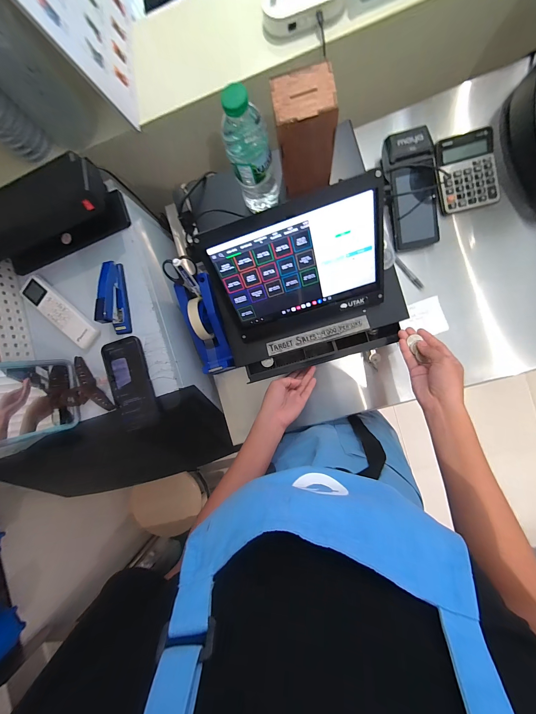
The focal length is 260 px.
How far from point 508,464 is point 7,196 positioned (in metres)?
2.408

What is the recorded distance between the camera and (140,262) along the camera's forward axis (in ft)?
1.715

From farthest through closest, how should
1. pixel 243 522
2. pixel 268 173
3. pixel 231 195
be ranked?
pixel 231 195, pixel 268 173, pixel 243 522

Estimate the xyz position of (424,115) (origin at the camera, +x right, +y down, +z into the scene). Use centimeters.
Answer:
(53.0, -82.0, 89.4)

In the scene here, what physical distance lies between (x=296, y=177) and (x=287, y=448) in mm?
470

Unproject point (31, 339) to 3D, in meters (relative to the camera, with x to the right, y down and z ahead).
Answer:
(-0.495, -0.037, 0.553)

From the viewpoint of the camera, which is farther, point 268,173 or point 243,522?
point 268,173

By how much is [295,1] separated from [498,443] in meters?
2.086

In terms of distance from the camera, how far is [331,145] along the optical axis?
0.373 metres

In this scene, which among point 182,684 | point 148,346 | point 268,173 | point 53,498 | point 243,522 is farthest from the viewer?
point 53,498

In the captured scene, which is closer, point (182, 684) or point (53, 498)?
point (182, 684)

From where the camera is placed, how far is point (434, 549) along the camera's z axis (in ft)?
0.691

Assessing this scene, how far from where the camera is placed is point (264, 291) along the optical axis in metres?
0.432

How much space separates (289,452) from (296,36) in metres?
0.755

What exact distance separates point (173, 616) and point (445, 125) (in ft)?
4.527

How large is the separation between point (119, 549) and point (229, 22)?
5.642 feet

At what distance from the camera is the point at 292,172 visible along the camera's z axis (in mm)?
414

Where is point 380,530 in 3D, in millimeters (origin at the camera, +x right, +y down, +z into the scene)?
(96, 148, 225)

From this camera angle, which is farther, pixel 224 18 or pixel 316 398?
pixel 316 398

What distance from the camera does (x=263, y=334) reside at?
494 millimetres

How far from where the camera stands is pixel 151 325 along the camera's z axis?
1.649 feet

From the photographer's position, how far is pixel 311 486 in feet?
0.965

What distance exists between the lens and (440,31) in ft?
1.754
